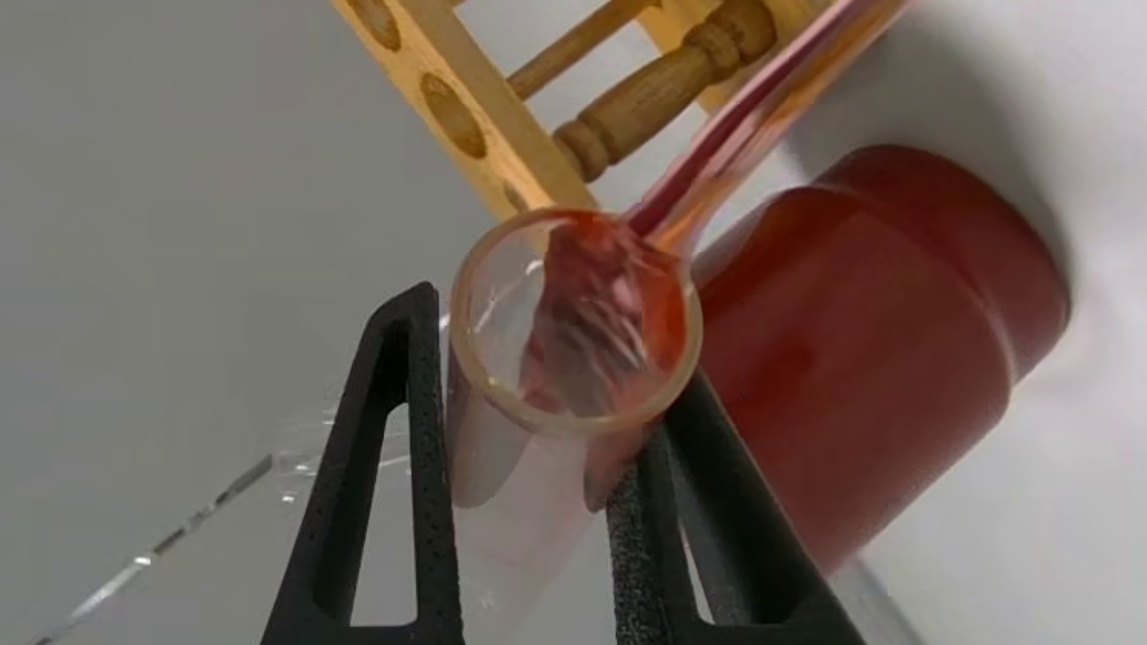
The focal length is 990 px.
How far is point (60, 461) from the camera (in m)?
0.397
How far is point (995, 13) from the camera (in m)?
0.192
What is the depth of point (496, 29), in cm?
40.2
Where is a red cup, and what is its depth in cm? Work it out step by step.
Location: (885, 287)
Edges: (769, 202), (967, 449)
Size in the image = √((967 - 769)² + (449 - 202)²) = 317 px
Real size ≈ 7.3 cm
Depth = focal length × real size / size in the image = 990 × 7.3 / 317 = 22.8 cm
